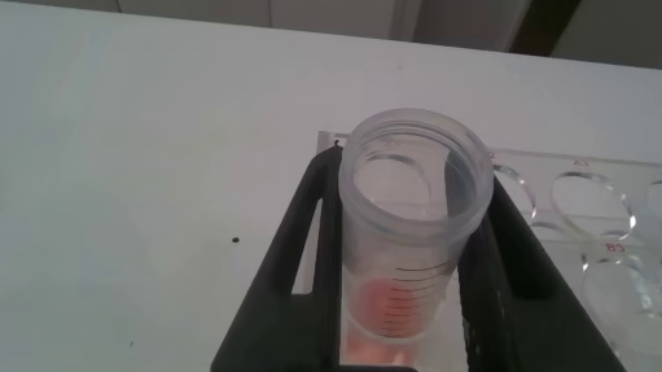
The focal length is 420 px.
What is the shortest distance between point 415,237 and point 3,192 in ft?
0.661

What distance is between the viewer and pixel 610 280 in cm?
19.2

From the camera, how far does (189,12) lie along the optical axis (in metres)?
1.099

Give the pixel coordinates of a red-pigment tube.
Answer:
[411,224]

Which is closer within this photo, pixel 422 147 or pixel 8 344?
pixel 422 147

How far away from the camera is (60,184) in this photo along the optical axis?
0.207 metres

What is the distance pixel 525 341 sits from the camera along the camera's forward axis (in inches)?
2.69

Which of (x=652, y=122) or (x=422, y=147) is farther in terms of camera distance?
(x=652, y=122)

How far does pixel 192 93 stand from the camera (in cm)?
24.7

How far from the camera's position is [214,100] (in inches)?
9.69

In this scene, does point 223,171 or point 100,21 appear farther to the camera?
point 100,21

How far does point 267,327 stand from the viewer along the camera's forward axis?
0.074 meters

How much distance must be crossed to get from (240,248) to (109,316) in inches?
2.21

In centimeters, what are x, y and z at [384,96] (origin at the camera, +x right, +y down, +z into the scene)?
(3.3, -5.6, 26.0)

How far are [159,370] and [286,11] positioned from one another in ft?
3.223

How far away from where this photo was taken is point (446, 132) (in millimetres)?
111

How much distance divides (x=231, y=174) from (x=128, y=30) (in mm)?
137

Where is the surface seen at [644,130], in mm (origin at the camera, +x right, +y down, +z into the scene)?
(206, -37, 260)
